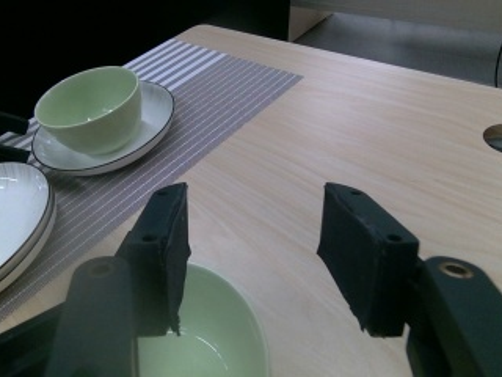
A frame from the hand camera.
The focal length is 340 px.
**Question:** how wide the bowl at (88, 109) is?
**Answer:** 11.9 centimetres.

